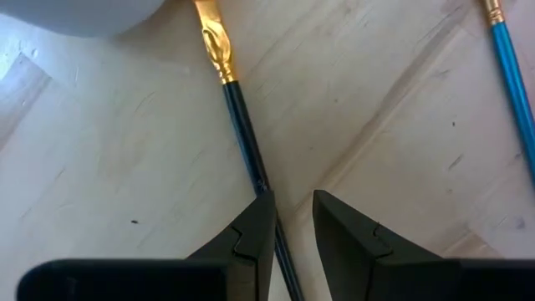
- What depth would a depth sensor at the camera report for the blue-handled brush seen at x=506, y=58?
- About 11.1 centimetres.
- lateral/vertical alignment correction for the dark-handled brush seen at x=243, y=125
- 2.2 centimetres to the left / 2.5 centimetres up.
- the move, not forward, that aims the claw at the blue-handled brush seen at x=506, y=58?
- 8.8 centimetres to the right / 5.4 centimetres up.
- Report the distance the dark-handled brush seen at x=243, y=125 lies ahead of the fingertips along the gripper's heading.
- About 2.4 centimetres.
